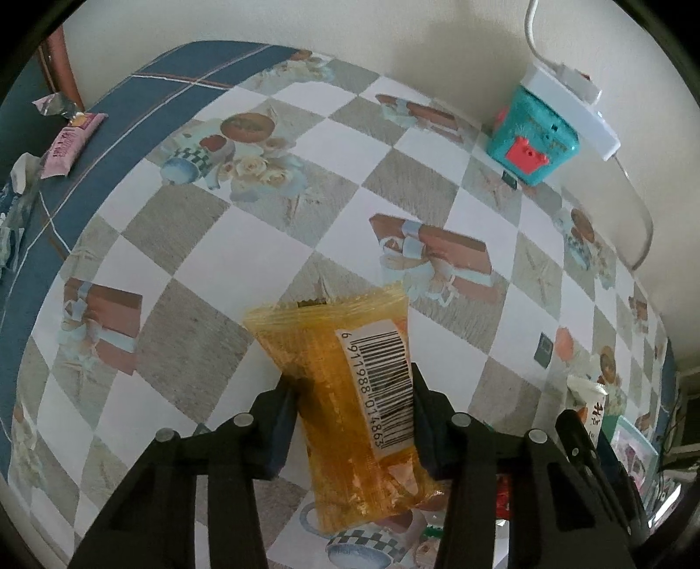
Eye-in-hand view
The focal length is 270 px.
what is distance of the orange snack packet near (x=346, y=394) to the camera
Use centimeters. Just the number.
9.3
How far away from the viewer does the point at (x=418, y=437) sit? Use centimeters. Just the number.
8.3
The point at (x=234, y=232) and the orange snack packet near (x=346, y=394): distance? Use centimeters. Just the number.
12.1
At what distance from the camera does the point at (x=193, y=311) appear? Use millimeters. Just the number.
137
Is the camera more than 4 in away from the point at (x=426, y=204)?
yes
